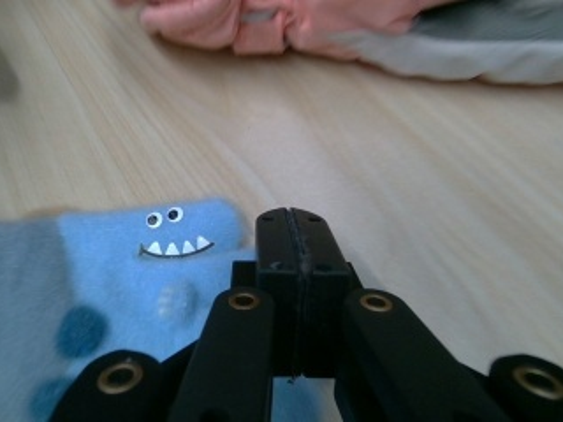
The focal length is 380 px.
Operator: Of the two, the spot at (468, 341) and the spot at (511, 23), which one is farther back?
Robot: spot at (511, 23)
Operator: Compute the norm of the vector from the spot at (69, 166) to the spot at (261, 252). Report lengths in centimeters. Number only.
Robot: 10.3
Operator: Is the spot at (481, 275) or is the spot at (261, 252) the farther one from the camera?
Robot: spot at (481, 275)
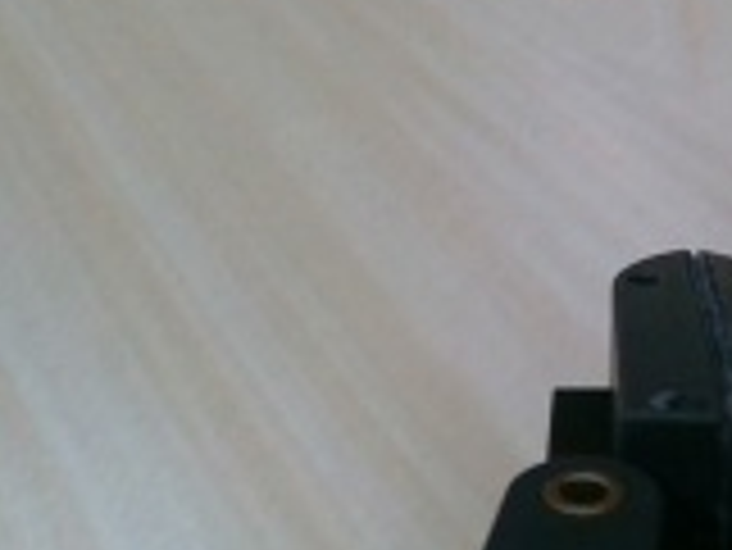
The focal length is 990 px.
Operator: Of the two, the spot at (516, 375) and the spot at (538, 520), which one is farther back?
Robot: spot at (516, 375)
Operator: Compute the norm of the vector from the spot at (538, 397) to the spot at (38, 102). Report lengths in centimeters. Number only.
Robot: 12.3
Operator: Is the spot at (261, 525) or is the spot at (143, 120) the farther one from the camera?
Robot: spot at (143, 120)
